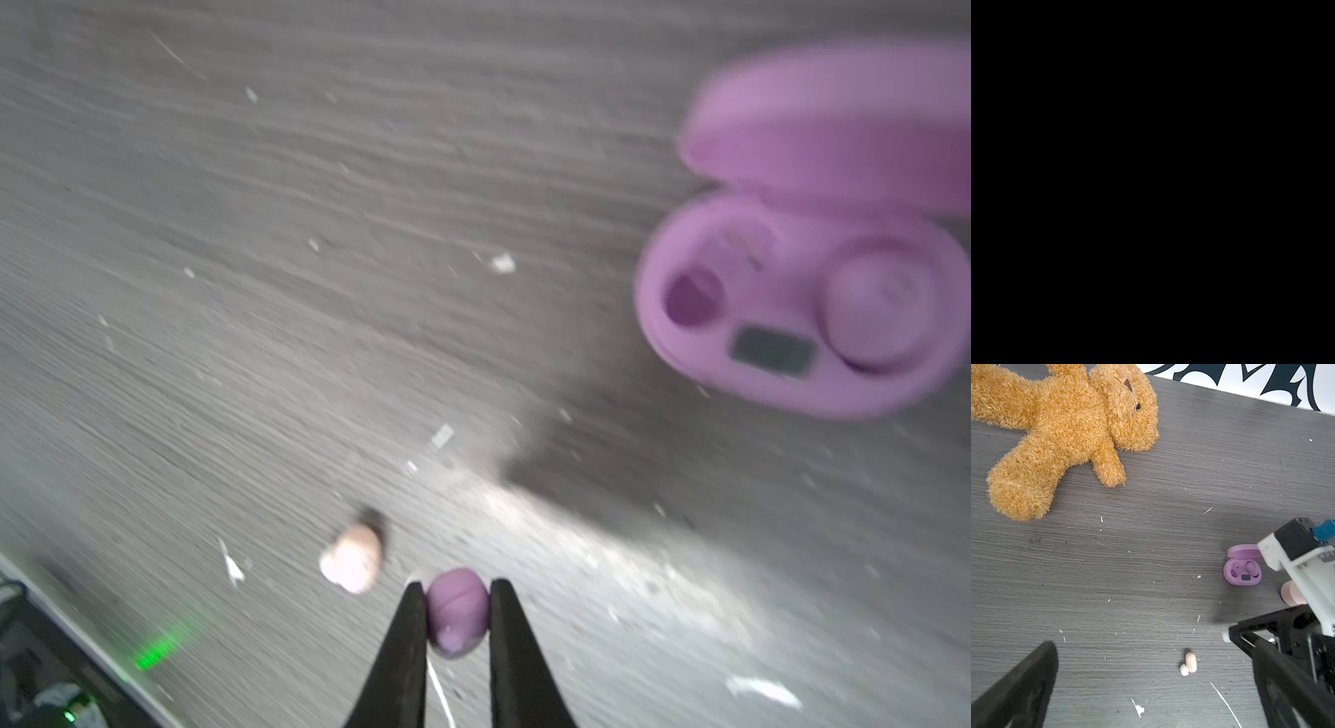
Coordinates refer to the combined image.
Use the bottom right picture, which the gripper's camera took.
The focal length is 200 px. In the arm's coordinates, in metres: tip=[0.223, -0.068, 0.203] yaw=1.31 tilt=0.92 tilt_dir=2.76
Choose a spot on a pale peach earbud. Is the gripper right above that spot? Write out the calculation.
Pale peach earbud: at (1191, 661)
Spot straight below the gripper: (1127, 645)
Error right in the image ≈ 0.082 m
Error up in the image ≈ -0.017 m
Image right, in the arm's axes = (cos(yaw), sin(yaw)) = (cos(1.31), sin(1.31)) = (0.258, 0.966)
Image up, in the arm's axes = (-sin(yaw), cos(yaw)) = (-0.966, 0.258)
Move = error right · image right + error up · image up = 0.082 · (0.258, 0.966) + (-0.017) · (-0.966, 0.258) = (0.038, 0.075) m
Goal = tip + move = (0.223, -0.068) + (0.038, 0.075) = (0.261, 0.007) m
Length of the move = √(0.038² + 0.075²) = 0.084 m
Lined up (within 0.02 m)? 0.084 ≥ 0.02, so no
